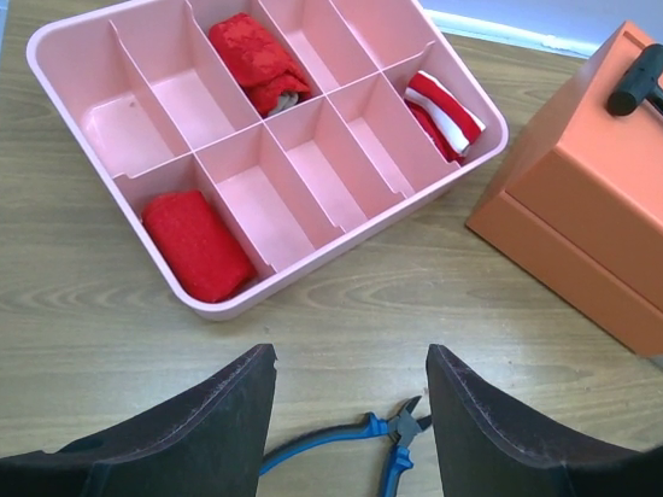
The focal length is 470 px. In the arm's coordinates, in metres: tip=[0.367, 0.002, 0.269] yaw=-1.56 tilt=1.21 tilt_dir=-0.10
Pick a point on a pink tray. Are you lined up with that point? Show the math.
Pink tray: pixel (119, 57)
Going straight down, the gripper lands at: (277, 412)
Error right in the picture ≈ -0.144 m
Error up in the picture ≈ 0.268 m
Picture right, in the arm's axes = (cos(yaw), sin(yaw)) = (cos(-1.56), sin(-1.56)) = (0.011, -1.000)
Picture up, in the arm's axes = (-sin(yaw), cos(yaw)) = (1.000, 0.011)
Move = error right * picture right + error up * picture up = -0.144 * (0.011, -1.000) + 0.268 * (1.000, 0.011) = (0.266, 0.147) m
Target = tip + move = (0.367, 0.002) + (0.266, 0.147) = (0.633, 0.149) m
Distance to move = sqrt(0.266^2 + 0.147^2) = 0.304 m
Lined up (within 0.02 m)? 0.304 >= 0.02, so no
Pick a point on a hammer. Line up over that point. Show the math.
Hammer: pixel (637, 85)
Going straight down, the gripper lands at: (277, 412)
Error right in the picture ≈ 0.233 m
Error up in the picture ≈ 0.223 m
Picture right, in the arm's axes = (cos(yaw), sin(yaw)) = (cos(-1.56), sin(-1.56)) = (0.011, -1.000)
Picture up, in the arm's axes = (-sin(yaw), cos(yaw)) = (1.000, 0.011)
Move = error right * picture right + error up * picture up = 0.233 * (0.011, -1.000) + 0.223 * (1.000, 0.011) = (0.226, -0.231) m
Target = tip + move = (0.367, 0.002) + (0.226, -0.231) = (0.593, -0.229) m
Distance to move = sqrt(0.226^2 + (-0.231)^2) = 0.323 m
Lined up before the move (within 0.02 m)? 0.323 >= 0.02, so no
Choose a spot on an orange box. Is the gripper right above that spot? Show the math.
Orange box: pixel (602, 202)
Going straight down, the gripper lands at: (277, 412)
Error right in the picture ≈ 0.220 m
Error up in the picture ≈ 0.146 m
Picture right, in the arm's axes = (cos(yaw), sin(yaw)) = (cos(-1.56), sin(-1.56)) = (0.011, -1.000)
Picture up, in the arm's axes = (-sin(yaw), cos(yaw)) = (1.000, 0.011)
Move = error right * picture right + error up * picture up = 0.220 * (0.011, -1.000) + 0.146 * (1.000, 0.011) = (0.148, -0.218) m
Target = tip + move = (0.367, 0.002) + (0.148, -0.218) = (0.515, -0.216) m
Distance to move = sqrt(0.148^2 + (-0.218)^2) = 0.263 m
Lined up (within 0.02 m)? 0.263 >= 0.02, so no
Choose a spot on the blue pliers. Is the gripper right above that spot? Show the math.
Blue pliers: pixel (402, 427)
Going straight down, the gripper lands at: (277, 412)
Error right in the picture ≈ 0.099 m
Error up in the picture ≈ -0.012 m
Picture right, in the arm's axes = (cos(yaw), sin(yaw)) = (cos(-1.56), sin(-1.56)) = (0.011, -1.000)
Picture up, in the arm's axes = (-sin(yaw), cos(yaw)) = (1.000, 0.011)
Move = error right * picture right + error up * picture up = 0.099 * (0.011, -1.000) + (-0.012) * (1.000, 0.011) = (-0.011, -0.099) m
Target = tip + move = (0.367, 0.002) + (-0.011, -0.099) = (0.356, -0.097) m
Distance to move = sqrt((-0.011)^2 + (-0.099)^2) = 0.100 m
Lined up (within 0.02 m)? 0.100 >= 0.02, so no
